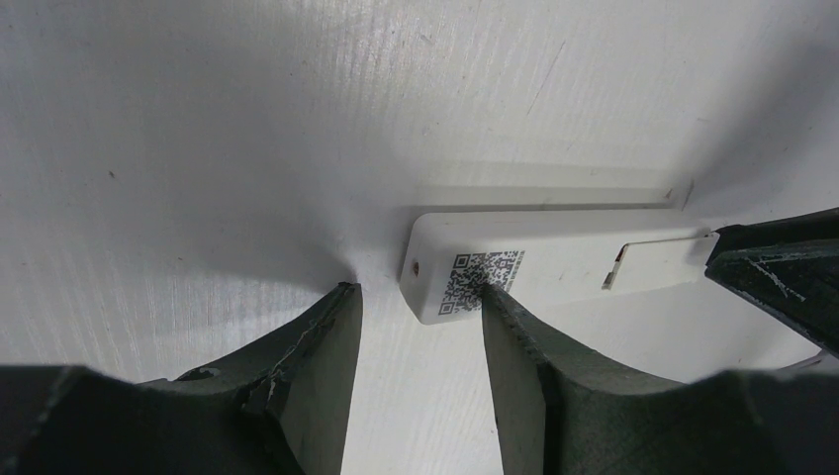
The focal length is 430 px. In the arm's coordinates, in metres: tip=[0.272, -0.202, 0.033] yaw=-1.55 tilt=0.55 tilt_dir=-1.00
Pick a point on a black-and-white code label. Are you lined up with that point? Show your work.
Black-and-white code label: pixel (488, 267)
Going straight down, the gripper lands at: (421, 294)
Offset right in the picture ≈ 0.021 m
Offset up in the picture ≈ 0.012 m
Picture right, in the arm's axes = (cos(yaw), sin(yaw)) = (cos(-1.55), sin(-1.55)) = (0.021, -1.000)
Picture up, in the arm's axes = (-sin(yaw), cos(yaw)) = (1.000, 0.021)
Move = offset right × picture right + offset up × picture up = 0.021 × (0.021, -1.000) + 0.012 × (1.000, 0.021) = (0.012, -0.021) m
Goal = tip + move = (0.272, -0.202) + (0.012, -0.021) = (0.284, -0.223) m
Distance to move = √(0.012² + (-0.021)²) = 0.024 m
Lined up (within 0.02 m)? 0.024 ≥ 0.02, so no
